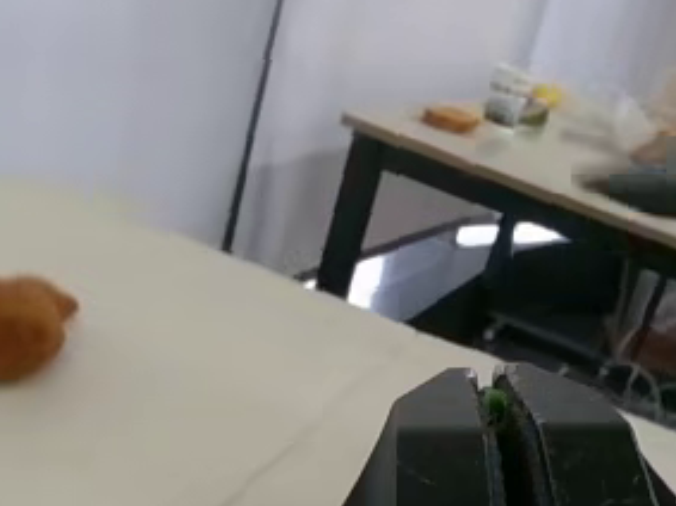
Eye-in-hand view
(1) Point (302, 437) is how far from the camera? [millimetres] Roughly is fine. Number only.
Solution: 542
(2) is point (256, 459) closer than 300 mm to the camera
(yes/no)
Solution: No
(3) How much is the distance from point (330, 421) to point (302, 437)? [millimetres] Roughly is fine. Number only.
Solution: 32
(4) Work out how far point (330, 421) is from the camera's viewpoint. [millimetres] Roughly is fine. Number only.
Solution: 569
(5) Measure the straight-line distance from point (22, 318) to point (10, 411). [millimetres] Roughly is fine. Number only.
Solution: 56
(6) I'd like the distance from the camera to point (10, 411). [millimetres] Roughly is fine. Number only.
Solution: 503
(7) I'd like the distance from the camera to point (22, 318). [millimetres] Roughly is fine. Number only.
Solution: 533
